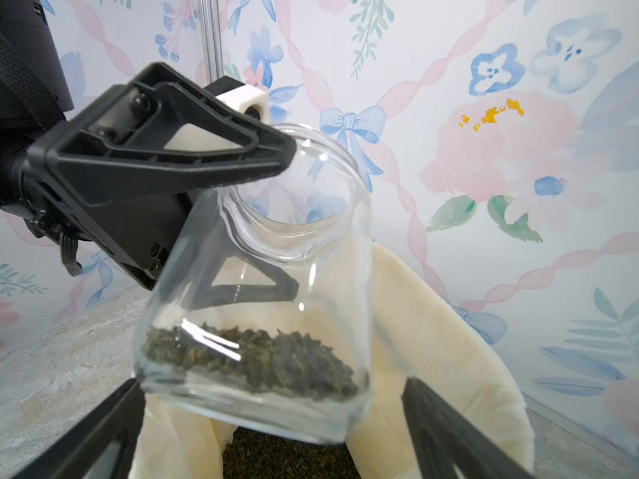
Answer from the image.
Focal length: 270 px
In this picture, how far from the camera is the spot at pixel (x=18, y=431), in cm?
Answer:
35.4 centimeters
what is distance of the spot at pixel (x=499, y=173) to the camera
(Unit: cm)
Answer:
46.7 centimeters
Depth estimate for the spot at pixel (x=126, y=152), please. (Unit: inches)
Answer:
3.3 inches
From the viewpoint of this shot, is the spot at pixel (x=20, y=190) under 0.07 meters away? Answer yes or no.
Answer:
no
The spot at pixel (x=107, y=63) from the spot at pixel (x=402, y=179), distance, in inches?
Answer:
25.1 inches
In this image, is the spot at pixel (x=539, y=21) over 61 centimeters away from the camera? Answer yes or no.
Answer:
no
